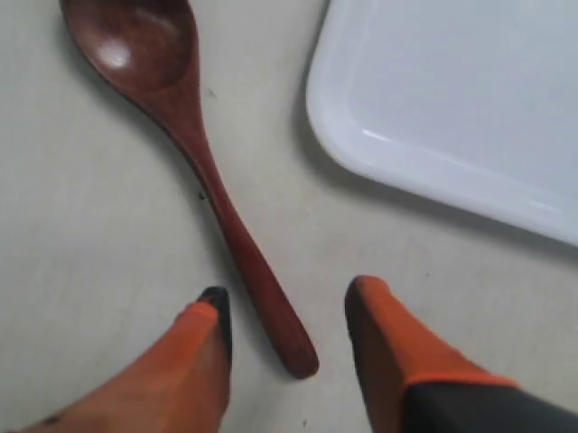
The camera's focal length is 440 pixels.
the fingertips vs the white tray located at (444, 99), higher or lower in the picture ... lower
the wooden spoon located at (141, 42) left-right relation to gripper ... left
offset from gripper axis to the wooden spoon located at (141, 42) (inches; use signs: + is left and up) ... (2.0, 2.7)
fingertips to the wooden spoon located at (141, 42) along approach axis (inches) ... 2.6
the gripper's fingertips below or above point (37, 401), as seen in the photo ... above
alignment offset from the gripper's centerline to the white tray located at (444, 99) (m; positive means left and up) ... (-0.064, 0.047)
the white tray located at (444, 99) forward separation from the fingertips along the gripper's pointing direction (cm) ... 8.6
